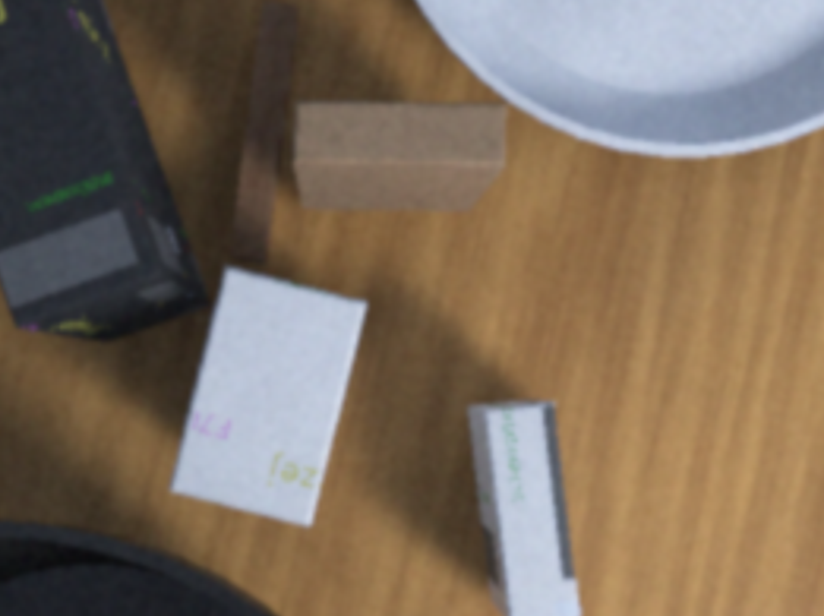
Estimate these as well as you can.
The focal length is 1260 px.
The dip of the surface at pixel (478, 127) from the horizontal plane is 0 deg.
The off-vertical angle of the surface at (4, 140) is 90 deg.
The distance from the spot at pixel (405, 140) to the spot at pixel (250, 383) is 68 mm.
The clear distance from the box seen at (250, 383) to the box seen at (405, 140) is 28 mm.
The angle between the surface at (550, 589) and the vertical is 90 deg.
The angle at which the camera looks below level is 85 deg.
